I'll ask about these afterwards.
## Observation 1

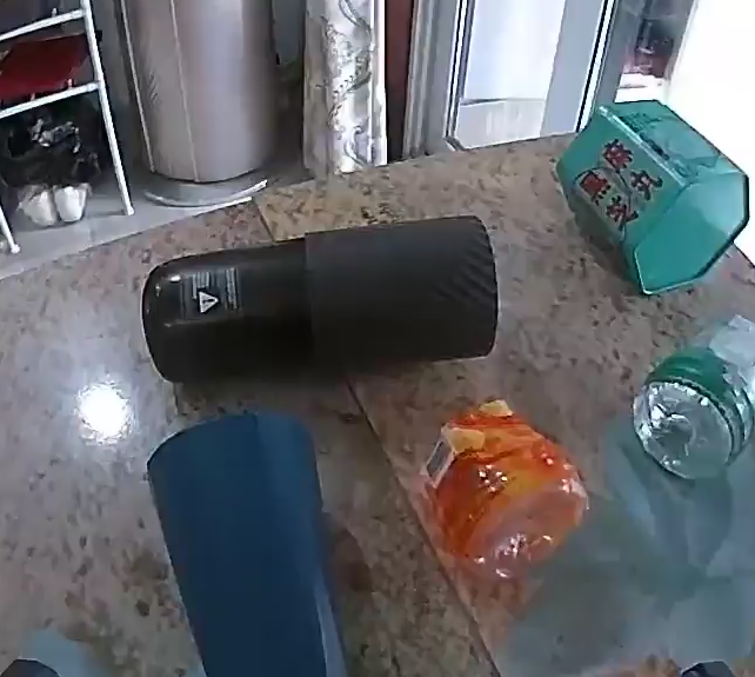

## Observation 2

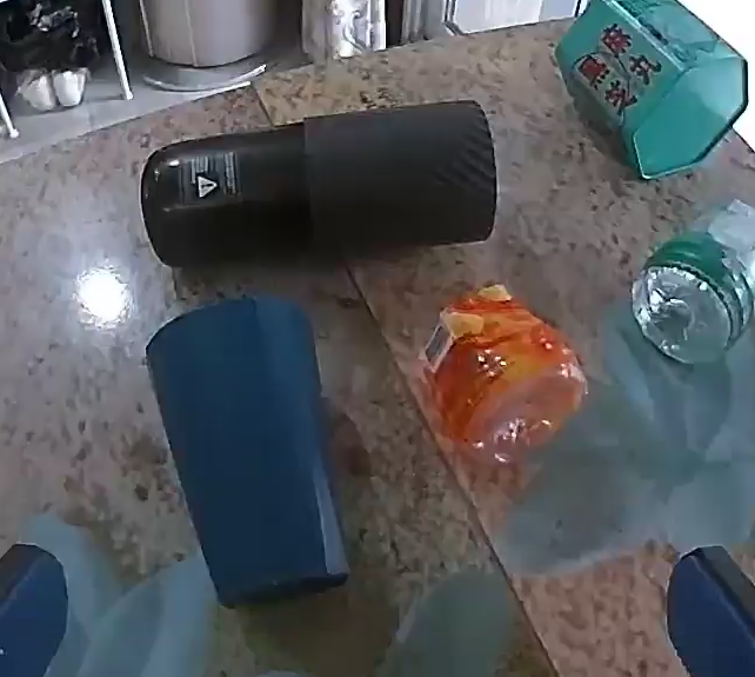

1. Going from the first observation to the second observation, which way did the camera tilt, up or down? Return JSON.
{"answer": "down"}
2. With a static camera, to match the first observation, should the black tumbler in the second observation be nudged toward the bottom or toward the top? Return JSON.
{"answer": "toward the bottom"}
